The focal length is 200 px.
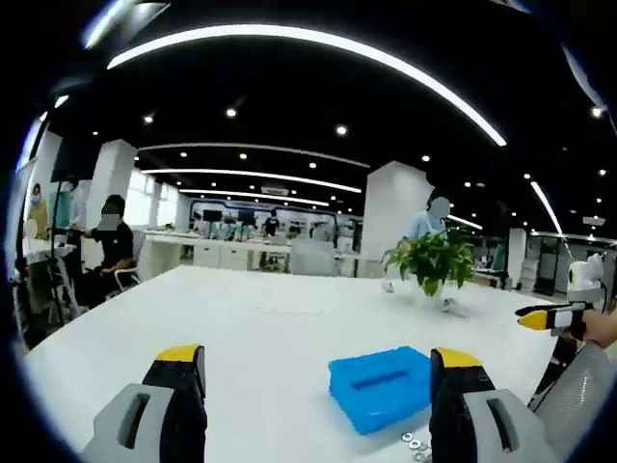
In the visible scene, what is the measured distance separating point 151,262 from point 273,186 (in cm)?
327.2

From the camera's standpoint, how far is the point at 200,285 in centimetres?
69.6

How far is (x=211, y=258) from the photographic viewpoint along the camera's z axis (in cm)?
239.2

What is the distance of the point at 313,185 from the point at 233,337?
451.7cm

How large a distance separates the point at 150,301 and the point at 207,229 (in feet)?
15.738

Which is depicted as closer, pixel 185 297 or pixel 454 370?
pixel 454 370

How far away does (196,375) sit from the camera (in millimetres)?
63

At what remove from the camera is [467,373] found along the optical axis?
62mm

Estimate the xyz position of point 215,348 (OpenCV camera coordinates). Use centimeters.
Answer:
(-20.3, 18.9, 32.5)

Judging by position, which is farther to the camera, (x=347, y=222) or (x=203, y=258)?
(x=347, y=222)

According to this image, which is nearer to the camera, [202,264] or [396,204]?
[202,264]

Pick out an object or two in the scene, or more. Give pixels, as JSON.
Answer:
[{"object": "washers", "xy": [417, 442]}]

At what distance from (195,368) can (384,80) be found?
264.9 centimetres

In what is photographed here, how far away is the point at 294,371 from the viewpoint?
0.282m

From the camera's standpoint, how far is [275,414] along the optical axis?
0.630ft

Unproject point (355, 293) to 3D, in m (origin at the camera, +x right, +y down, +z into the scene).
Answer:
(0.109, 0.134, 0.626)

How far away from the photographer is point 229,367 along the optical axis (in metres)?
0.278

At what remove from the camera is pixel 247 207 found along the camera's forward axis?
4857mm
